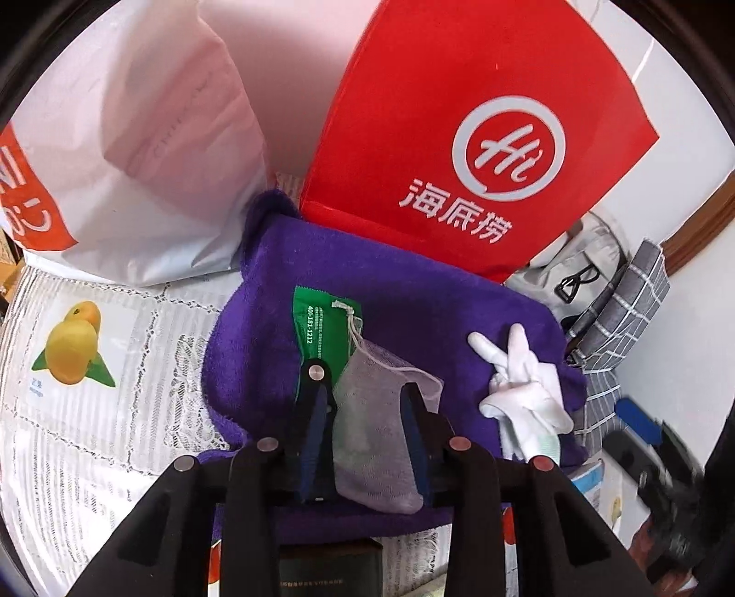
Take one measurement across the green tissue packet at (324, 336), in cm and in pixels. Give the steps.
Real span ≈ 4.2 cm
Opposite edges: (295, 328), (353, 345)
Span in pixels = √((353 − 295)² + (345 − 328)²) = 60 px
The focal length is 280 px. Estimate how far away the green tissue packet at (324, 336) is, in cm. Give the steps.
Depth = focal length × real span / span in pixels = 280 × 4.2 / 60 = 19.6 cm
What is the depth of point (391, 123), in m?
0.134
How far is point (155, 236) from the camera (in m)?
0.118
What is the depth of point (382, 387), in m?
0.190
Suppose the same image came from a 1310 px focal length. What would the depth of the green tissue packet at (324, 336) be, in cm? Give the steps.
Depth = focal length × real span / span in pixels = 1310 × 4.2 / 60 = 91.7 cm
